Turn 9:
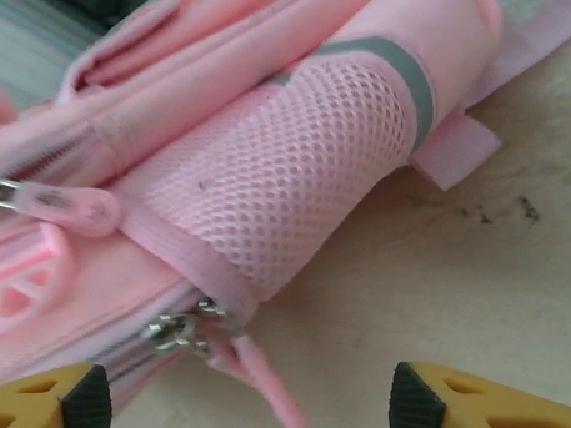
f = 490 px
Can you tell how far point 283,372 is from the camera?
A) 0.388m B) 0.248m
B
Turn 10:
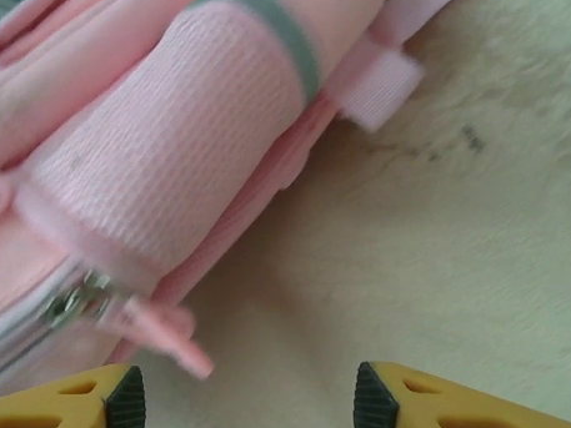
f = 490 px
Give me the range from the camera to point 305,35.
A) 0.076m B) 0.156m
B
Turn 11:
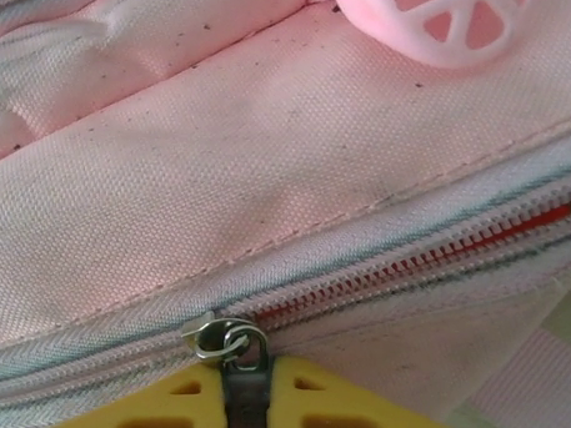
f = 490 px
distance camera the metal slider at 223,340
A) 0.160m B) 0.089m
B
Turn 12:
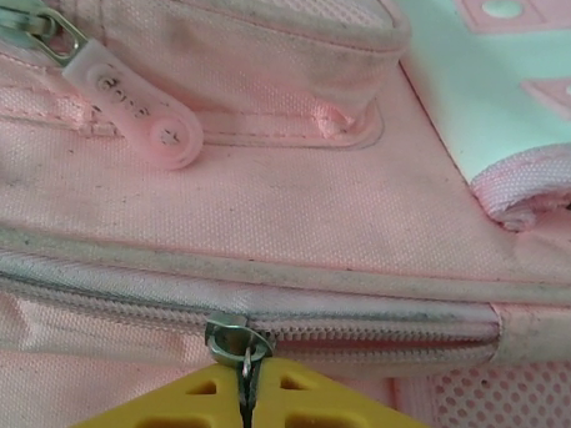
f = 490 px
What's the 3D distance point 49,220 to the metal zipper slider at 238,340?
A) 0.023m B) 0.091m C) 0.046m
C
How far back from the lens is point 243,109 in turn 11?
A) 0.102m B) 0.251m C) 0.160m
A
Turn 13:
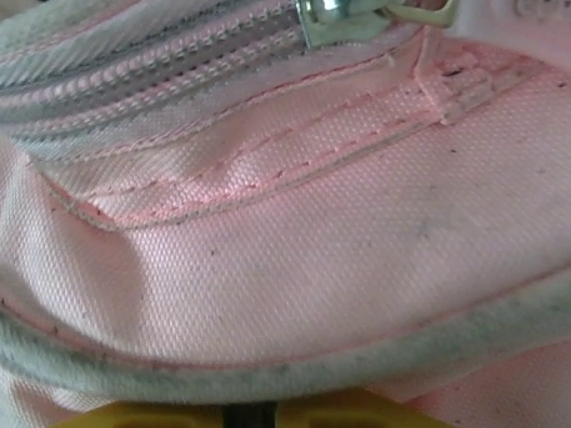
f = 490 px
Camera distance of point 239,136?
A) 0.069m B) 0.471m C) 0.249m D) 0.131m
A
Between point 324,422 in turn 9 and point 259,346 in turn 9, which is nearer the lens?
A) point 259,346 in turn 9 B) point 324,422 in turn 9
B
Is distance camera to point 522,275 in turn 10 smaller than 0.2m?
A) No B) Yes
B
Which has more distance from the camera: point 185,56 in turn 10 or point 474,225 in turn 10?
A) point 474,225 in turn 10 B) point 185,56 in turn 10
A
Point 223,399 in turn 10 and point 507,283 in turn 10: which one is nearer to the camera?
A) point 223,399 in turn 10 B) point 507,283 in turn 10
B
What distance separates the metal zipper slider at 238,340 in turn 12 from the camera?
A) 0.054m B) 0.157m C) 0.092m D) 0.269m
C
